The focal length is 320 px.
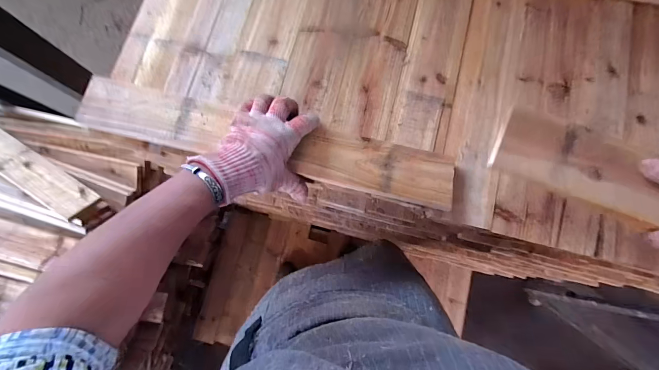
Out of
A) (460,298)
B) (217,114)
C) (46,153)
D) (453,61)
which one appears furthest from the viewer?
(460,298)

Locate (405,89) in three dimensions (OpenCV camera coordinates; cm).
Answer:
(11.0, -13.9, 46.8)

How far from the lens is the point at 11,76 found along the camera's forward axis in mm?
869

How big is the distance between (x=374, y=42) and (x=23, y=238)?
0.895 metres

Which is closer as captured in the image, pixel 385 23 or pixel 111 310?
pixel 111 310

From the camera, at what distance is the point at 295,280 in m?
0.618

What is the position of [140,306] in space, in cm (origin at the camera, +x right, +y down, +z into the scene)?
(-16.6, 10.7, 27.4)

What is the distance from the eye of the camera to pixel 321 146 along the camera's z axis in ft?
1.397

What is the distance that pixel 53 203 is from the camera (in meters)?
0.685

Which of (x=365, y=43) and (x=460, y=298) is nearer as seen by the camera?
(x=365, y=43)

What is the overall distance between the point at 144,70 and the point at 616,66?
2.303ft

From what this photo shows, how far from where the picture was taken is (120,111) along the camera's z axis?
427mm

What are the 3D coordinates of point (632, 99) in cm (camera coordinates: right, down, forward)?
(44.2, -12.4, 47.5)

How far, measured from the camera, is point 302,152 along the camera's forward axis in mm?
424

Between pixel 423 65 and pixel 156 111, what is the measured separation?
1.264 feet

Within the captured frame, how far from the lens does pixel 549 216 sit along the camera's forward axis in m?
0.435

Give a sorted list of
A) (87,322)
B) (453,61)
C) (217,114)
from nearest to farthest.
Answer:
(87,322)
(217,114)
(453,61)

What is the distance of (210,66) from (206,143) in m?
0.126

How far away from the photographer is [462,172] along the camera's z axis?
0.443m

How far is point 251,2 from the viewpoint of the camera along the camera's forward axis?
1.613 feet

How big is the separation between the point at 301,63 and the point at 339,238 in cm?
88.2

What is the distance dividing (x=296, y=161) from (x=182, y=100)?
0.183m
